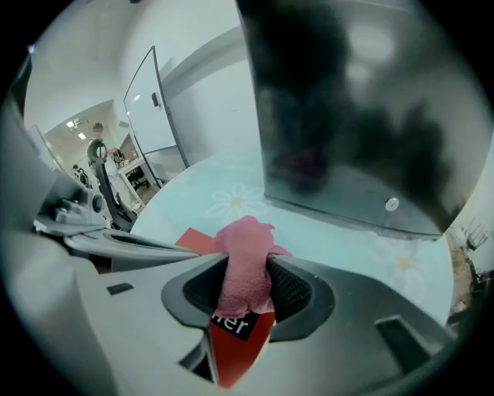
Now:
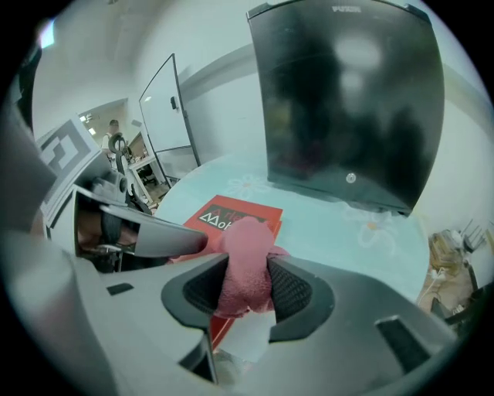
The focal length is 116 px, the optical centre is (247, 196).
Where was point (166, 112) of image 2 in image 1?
[149, 111]
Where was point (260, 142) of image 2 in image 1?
[254, 138]
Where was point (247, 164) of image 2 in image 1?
[238, 167]
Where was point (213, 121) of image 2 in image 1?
[201, 117]
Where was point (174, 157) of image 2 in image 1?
[163, 158]
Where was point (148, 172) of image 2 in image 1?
[139, 174]
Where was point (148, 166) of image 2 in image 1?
[139, 168]
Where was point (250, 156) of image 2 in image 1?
[242, 156]
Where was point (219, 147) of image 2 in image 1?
[209, 145]
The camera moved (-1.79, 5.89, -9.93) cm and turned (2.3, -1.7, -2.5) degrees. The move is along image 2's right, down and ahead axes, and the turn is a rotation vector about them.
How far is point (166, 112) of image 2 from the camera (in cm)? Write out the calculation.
Match in image 1: (149, 111)
Lens distortion: too large to triangulate
Depth by eye ≈ 86.5 cm
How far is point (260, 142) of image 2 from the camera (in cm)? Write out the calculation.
Match in image 1: (254, 138)
Lens distortion: small
With the camera's turn undone = (254, 138) rotated by (-2.3, 1.7, 2.5) degrees = (260, 144)
Disparity in y = 144 − 142 = 2 px, too small to triangulate
Depth by eye ≈ 90.1 cm
